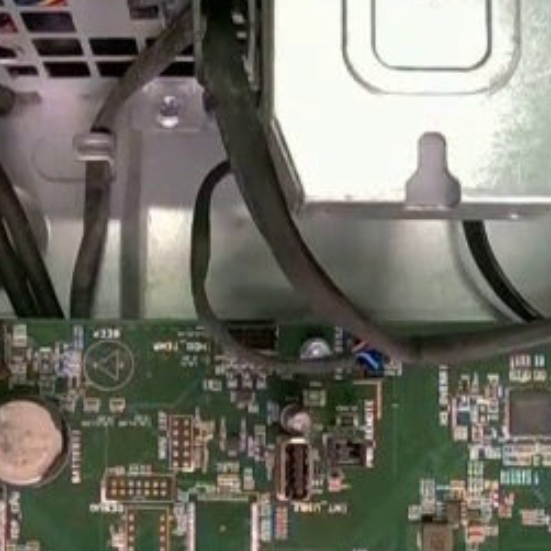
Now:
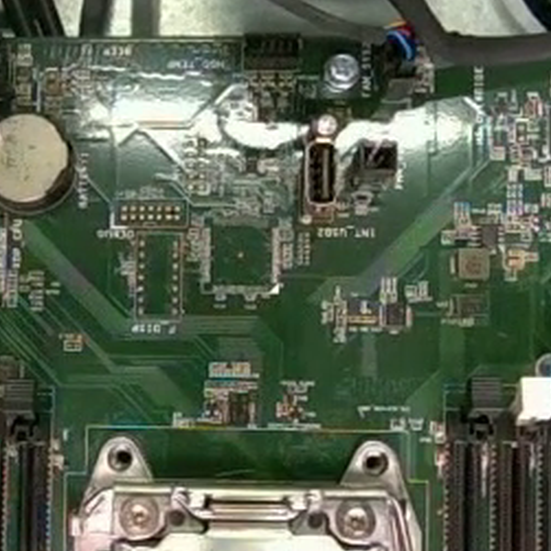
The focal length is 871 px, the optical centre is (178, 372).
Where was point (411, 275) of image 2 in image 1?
[381, 548]
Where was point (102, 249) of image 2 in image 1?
[94, 522]
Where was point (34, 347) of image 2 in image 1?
out of view
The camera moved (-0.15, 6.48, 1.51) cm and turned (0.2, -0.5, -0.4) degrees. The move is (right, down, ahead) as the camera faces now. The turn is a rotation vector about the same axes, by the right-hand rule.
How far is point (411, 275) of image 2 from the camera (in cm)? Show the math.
Same point in image 1: (381, 548)
Lens distortion: small
With the camera's turn undone = (381, 548) rotated by (-0.2, 0.5, 0.4) degrees = (388, 553)
Disparity in y = 553 - 275 = 278 px
Pixels from centre = 553 - 372 = 181 px
Depth = (focal length × move down - pixels from centre × move ahead) / disparity = (871 × 6.48 - 181 × 1.51) / 278 = (5644.08 - 273.31) / 278 = 5370.77 / 278 = 19.3 cm
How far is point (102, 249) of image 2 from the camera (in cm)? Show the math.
Same point in image 1: (94, 522)
Lens distortion: small
With the camera's turn undone = (94, 522) rotated by (-0.2, 0.5, 0.4) degrees = (101, 524)
Disparity in y = 524 - 249 = 275 px
Pixels from centre = 524 - 372 = 152 px
Depth = (focal length × move down - pixels from centre × move ahead) / disparity = (871 × 6.48 - 152 × 1.51) / 275 = (5644.08 - 229.52) / 275 = 5414.56 / 275 = 19.7 cm
